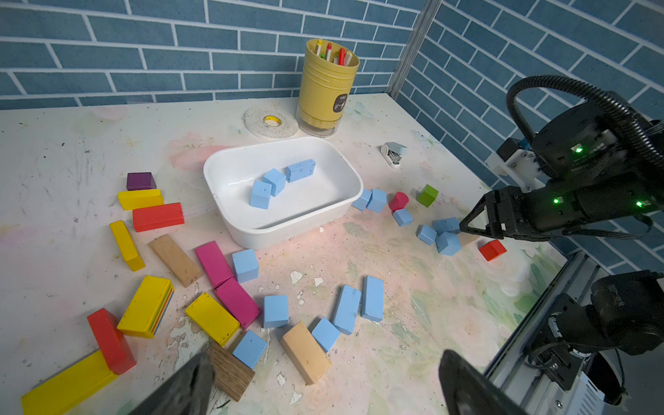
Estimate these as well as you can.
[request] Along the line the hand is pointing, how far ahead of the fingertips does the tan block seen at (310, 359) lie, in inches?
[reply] 4.3 inches.
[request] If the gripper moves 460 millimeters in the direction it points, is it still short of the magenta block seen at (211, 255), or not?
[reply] Nope.
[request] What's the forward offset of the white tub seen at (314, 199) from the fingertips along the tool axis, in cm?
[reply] 35.1 centimeters.
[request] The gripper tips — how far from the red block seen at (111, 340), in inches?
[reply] 10.1 inches.
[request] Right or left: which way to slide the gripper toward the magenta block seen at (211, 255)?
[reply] Left.
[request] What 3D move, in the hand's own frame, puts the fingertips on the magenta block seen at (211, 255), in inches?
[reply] 6.1 inches to the left, 3.7 inches down, 8.0 inches forward.
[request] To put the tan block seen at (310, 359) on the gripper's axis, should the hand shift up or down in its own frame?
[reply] Down.
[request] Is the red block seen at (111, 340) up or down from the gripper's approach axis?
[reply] Down.
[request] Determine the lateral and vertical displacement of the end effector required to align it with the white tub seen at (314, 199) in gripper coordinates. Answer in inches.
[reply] 0.7 inches to the left, 3.0 inches down.
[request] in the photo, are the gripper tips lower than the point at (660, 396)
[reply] Nope.
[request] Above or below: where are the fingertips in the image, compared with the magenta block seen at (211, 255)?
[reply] Below.
